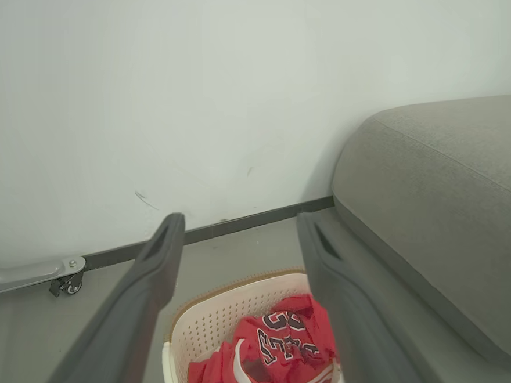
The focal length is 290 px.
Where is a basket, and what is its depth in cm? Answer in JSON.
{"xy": [224, 311], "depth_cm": 47.2}
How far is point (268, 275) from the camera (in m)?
0.47
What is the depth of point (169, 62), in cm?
48.1
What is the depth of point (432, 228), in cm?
50.4
